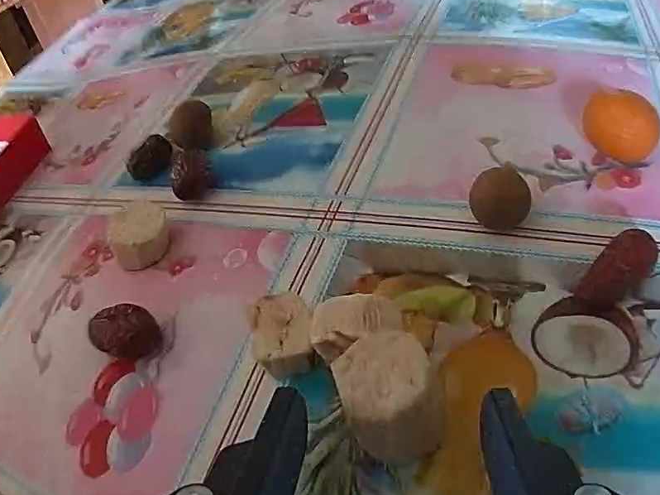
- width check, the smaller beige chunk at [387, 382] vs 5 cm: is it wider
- no
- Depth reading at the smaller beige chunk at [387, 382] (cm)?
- about 11.7 cm
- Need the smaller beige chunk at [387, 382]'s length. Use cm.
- about 3.4 cm
